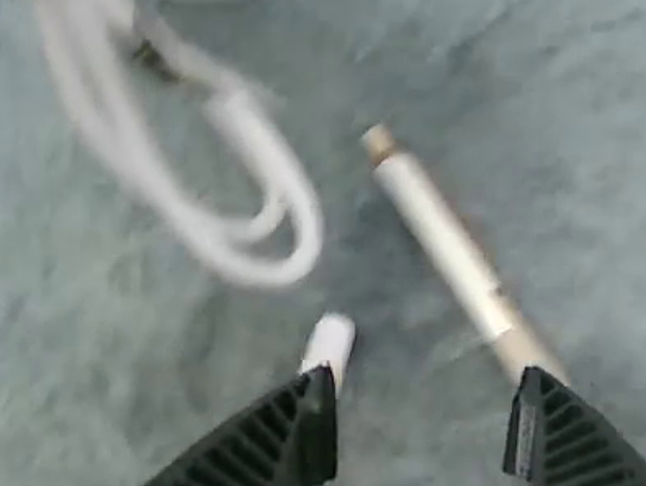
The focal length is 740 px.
**Question:** How far from the camera would you say the surface at [509, 313] is?
Options: 20 cm | 10 cm
**Answer:** 20 cm

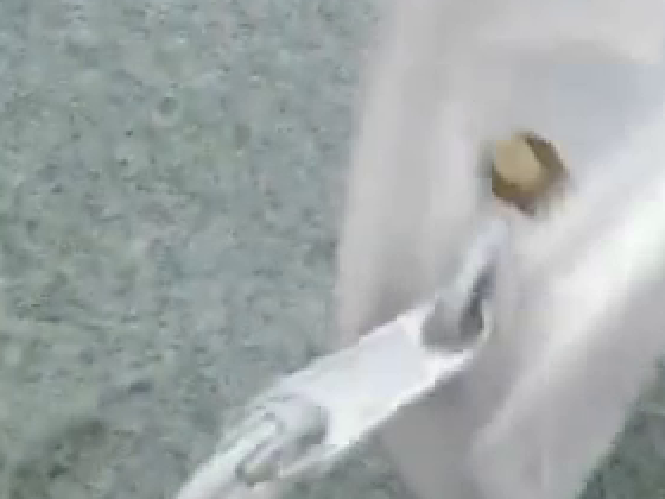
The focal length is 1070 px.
**Question:** How far from the camera would you say the surface at [200, 414] is?
Options: 17 cm | 27 cm
**Answer:** 27 cm

